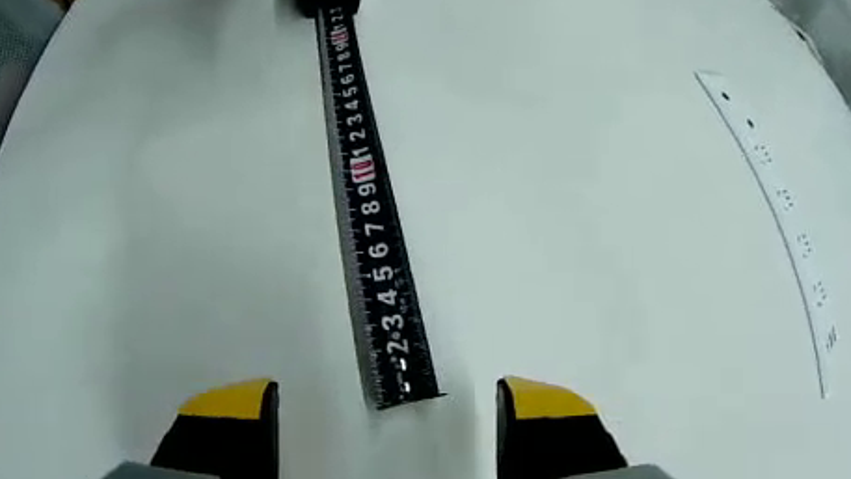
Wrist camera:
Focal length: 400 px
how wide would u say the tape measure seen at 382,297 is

Roughly 2.6 centimeters.

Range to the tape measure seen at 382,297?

Roughly 14.7 centimeters.

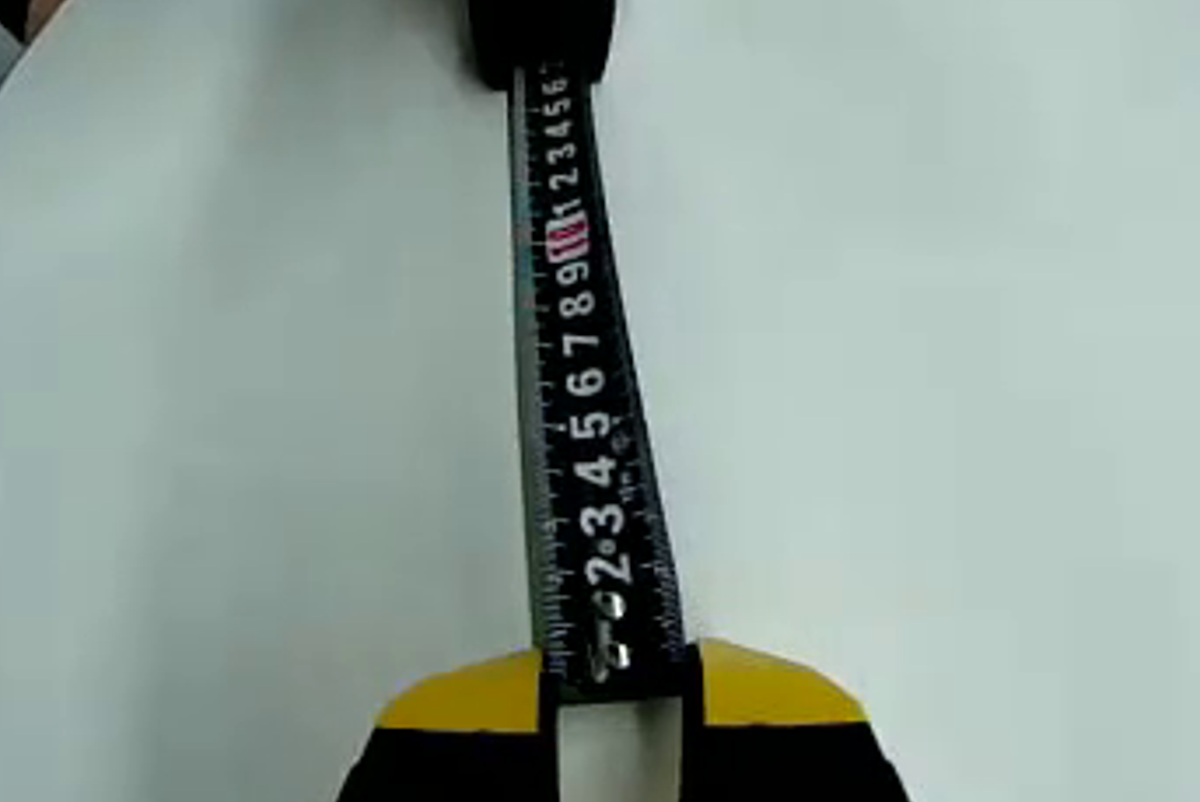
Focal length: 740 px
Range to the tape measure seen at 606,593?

Roughly 12.2 centimeters.

